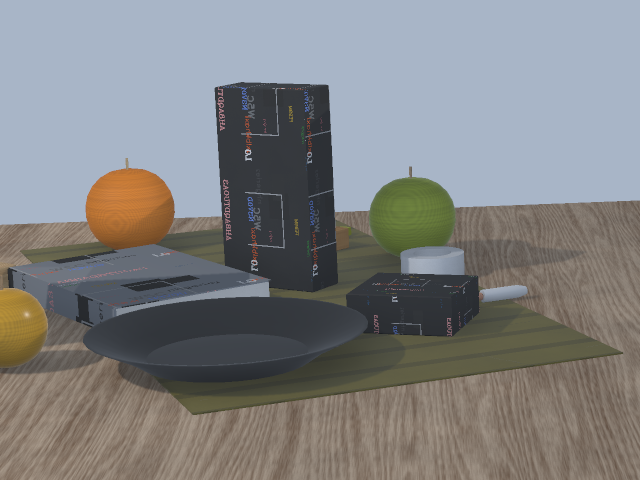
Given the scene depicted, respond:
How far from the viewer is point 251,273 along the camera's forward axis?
1563 mm

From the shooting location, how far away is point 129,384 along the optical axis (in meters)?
1.28

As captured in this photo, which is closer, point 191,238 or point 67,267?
point 67,267

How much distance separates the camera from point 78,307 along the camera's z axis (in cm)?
146.2

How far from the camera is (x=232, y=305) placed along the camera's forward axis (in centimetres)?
141.6

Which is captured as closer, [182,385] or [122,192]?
[182,385]

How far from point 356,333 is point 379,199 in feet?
1.12

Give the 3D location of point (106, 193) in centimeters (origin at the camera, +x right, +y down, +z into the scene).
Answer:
(-19.4, -4.2, 170.3)

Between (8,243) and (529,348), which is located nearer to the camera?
(529,348)

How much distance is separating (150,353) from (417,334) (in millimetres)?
195

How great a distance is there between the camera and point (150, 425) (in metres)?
1.18

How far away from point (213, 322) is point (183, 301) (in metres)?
0.05

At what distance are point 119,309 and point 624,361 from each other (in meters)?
0.38

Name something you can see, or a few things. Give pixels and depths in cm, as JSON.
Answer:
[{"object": "plug", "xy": [502, 293], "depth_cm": 146.7}]

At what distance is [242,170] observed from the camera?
1.55 meters

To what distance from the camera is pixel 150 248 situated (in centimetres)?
162.8

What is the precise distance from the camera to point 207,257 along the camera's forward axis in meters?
1.69

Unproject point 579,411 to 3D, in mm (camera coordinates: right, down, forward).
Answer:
(162, 107, 1169)
